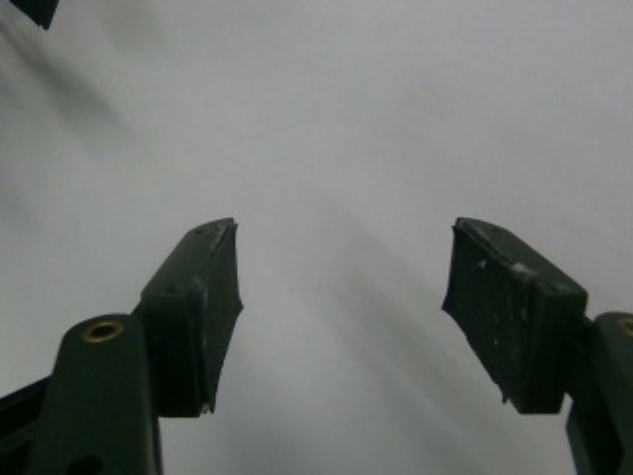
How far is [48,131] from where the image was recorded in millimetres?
212

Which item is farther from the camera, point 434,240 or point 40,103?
point 40,103

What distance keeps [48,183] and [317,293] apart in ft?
0.454

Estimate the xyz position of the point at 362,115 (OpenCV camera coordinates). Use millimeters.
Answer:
(20, -53, 186)

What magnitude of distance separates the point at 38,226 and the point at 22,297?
0.032 metres

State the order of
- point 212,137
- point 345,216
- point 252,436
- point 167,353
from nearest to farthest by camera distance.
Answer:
point 167,353 → point 252,436 → point 345,216 → point 212,137

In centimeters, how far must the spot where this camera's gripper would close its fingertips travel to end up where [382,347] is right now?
4.5

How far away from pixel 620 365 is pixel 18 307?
0.643 feet

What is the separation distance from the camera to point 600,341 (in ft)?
0.216

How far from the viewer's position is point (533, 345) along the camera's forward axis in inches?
2.87

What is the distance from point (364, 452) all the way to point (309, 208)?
88 millimetres

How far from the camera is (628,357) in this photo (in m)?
0.061

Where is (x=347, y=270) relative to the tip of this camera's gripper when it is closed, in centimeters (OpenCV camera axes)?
(0.1, 0.5, 4.4)

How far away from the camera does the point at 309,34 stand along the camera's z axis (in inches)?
8.35

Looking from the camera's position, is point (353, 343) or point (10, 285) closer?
point (353, 343)

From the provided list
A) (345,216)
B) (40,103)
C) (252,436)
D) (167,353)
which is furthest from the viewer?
(40,103)

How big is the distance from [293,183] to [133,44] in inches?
5.22

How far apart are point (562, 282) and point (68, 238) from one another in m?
0.183

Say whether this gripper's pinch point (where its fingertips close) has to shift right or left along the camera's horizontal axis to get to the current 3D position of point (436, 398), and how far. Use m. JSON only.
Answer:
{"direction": "right", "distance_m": 0.028}

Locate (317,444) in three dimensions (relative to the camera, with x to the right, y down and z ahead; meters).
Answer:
(0.000, 0.064, 0.133)

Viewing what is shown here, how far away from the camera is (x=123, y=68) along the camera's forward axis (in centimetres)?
22.3

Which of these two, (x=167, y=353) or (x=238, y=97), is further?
(x=238, y=97)

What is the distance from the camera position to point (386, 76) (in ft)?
0.633

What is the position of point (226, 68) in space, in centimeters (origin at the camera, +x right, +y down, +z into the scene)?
(-4.4, -8.3, 21.1)

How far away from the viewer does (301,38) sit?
21.2 centimetres

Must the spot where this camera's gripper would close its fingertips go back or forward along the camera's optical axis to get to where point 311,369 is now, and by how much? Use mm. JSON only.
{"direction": "forward", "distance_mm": 31}

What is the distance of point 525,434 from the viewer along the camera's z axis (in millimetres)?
126
